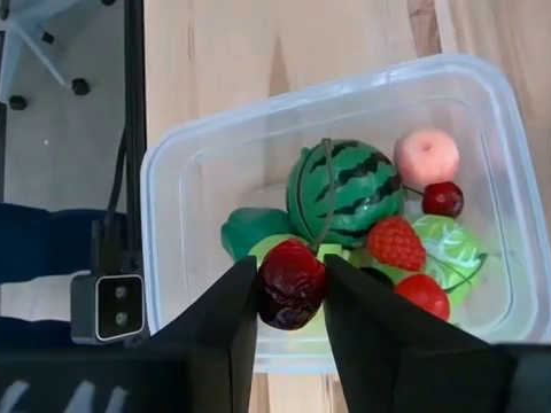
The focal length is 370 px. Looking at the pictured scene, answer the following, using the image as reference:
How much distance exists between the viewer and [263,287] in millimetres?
99

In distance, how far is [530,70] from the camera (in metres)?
0.214

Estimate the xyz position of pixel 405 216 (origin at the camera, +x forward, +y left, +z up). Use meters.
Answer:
(0.206, -0.071, -0.005)

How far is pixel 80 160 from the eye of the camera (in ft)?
4.766

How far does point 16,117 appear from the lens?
162.5cm

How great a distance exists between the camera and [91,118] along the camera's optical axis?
1455 mm

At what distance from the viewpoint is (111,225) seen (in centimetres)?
27.8

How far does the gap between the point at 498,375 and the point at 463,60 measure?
0.460 ft

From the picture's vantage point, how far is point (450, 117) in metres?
0.226

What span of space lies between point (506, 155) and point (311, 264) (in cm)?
9.3

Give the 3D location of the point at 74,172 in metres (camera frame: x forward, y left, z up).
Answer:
(1.458, 0.811, 0.136)

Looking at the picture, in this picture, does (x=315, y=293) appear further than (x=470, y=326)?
No

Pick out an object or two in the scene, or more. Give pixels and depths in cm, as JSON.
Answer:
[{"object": "container", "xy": [185, 162], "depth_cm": 20.6}, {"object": "dark red fruit", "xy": [292, 282], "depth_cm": 9.7}]

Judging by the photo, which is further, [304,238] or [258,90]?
[258,90]

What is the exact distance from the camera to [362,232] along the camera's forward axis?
18.2 centimetres

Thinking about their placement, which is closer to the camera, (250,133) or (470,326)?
(250,133)

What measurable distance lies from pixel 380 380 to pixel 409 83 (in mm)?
128

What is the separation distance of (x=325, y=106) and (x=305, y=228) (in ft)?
0.198
